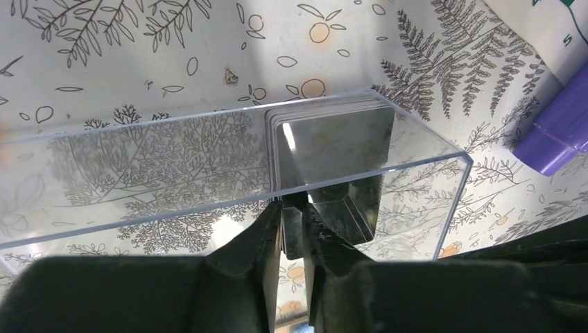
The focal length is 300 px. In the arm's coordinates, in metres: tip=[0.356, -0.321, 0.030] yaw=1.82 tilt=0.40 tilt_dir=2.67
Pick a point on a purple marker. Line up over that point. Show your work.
Purple marker: pixel (556, 139)
Going straight down, the gripper lands at: (291, 207)
Gap right in the picture ≈ 0.151 m
Gap up in the picture ≈ 0.022 m
Picture right, in the arm's axes = (cos(yaw), sin(yaw)) = (cos(1.82), sin(1.82)) = (-0.247, 0.969)
Picture up, in the arm's axes = (-sin(yaw), cos(yaw)) = (-0.969, -0.247)
Move = gap right × picture right + gap up × picture up = 0.151 × (-0.247, 0.969) + 0.022 × (-0.969, -0.247) = (-0.059, 0.141) m
Goal = tip + move = (0.356, -0.321) + (-0.059, 0.141) = (0.297, -0.180) m
Length of the move = √((-0.059)² + 0.141²) = 0.153 m
Lined up before the move (within 0.02 m)? 0.153 ≥ 0.02, so no
